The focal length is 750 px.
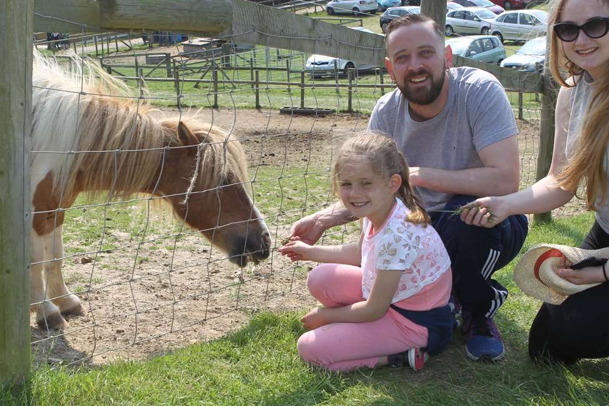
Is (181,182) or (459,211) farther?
(181,182)

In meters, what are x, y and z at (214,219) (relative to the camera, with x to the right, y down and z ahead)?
(-0.56, 0.11, 4.63)

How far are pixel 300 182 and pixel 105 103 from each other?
4591 millimetres

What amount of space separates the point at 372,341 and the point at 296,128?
11387 millimetres

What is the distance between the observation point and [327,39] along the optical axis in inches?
180

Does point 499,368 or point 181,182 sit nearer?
point 499,368

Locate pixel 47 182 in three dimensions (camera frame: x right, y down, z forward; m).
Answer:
(-1.48, -0.12, 4.22)

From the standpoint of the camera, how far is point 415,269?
128 inches

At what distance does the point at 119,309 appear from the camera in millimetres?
4550

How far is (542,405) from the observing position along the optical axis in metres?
3.05

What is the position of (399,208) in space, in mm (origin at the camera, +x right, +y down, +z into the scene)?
(395, 21, 3243)

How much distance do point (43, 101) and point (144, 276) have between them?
1435 mm

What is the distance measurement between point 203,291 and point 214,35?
1750 mm

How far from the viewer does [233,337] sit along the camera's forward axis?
3.78m

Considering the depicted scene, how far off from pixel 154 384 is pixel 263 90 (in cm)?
1517

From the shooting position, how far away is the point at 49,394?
2.84 metres

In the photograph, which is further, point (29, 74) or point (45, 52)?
point (45, 52)

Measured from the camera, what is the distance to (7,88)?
2.59 metres

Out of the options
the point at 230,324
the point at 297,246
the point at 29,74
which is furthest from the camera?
the point at 230,324

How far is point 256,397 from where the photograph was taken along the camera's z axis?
3.07 m

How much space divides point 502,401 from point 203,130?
2.38 meters

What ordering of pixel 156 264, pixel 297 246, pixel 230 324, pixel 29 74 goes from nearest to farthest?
pixel 29 74
pixel 297 246
pixel 230 324
pixel 156 264

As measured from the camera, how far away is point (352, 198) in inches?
124
